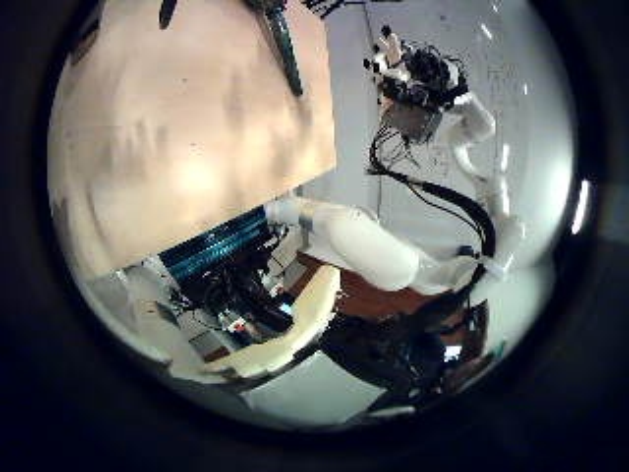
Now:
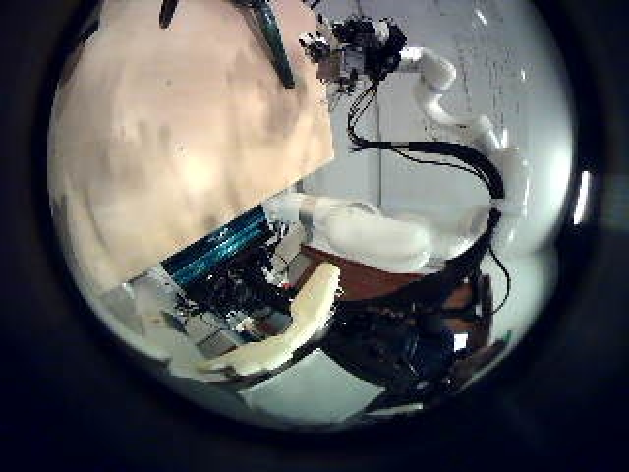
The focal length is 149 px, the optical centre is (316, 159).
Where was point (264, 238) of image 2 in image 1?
[263, 240]
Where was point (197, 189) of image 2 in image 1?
[199, 187]
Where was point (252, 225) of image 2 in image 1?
[253, 225]
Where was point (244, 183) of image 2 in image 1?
[247, 185]
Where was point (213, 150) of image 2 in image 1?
[219, 150]
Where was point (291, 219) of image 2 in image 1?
[292, 222]
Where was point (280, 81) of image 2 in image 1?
[289, 88]
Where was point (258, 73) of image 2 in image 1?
[267, 79]
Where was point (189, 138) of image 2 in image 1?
[197, 137]
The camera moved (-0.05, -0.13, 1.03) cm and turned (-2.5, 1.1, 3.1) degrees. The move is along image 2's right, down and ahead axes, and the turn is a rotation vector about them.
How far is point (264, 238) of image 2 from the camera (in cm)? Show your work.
Same point in image 1: (263, 240)
Lens distortion: too large to triangulate
Estimated depth ≈ 42.0 cm
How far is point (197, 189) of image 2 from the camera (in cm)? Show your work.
Same point in image 1: (199, 187)
Lens distortion: too large to triangulate
Estimated depth ≈ 23.8 cm
